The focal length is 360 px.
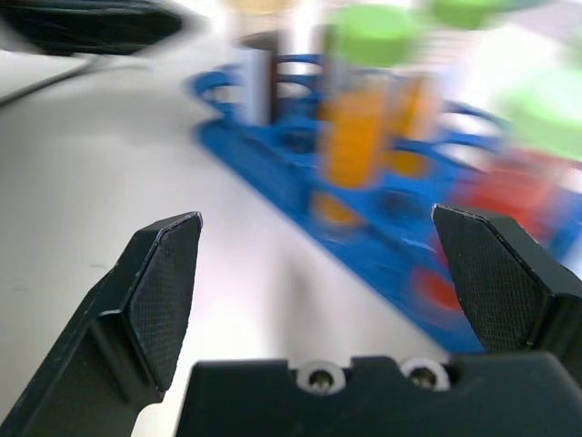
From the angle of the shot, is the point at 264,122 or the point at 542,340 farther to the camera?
the point at 264,122

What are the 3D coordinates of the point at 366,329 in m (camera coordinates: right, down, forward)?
(0.038, 0.055, 0.174)

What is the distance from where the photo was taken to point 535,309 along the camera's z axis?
2.48 inches

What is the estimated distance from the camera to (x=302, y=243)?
0.684ft

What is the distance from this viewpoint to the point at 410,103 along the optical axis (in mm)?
201

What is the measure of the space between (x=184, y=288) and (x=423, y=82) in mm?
166

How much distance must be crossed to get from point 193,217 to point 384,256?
0.116 m

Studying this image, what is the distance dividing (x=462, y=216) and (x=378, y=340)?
10.1cm

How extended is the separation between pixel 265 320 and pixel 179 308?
97mm

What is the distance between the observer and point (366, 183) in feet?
0.571

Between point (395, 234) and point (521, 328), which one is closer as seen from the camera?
point (521, 328)

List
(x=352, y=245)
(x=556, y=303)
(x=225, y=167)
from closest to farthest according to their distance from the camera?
1. (x=556, y=303)
2. (x=352, y=245)
3. (x=225, y=167)

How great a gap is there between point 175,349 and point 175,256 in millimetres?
20

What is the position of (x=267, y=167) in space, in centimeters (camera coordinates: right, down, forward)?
(-1.2, -2.8, 21.1)

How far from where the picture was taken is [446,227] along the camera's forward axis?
0.320 feet

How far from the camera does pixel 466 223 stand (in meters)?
0.087

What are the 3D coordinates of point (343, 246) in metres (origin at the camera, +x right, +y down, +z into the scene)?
(0.030, 0.016, 0.198)

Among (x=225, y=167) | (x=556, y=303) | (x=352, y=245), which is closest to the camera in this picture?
(x=556, y=303)

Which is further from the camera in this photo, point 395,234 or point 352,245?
point 352,245

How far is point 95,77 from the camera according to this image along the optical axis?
325 mm

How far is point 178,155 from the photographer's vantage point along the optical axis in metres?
0.257

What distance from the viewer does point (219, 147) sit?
253mm

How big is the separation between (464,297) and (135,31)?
165 mm
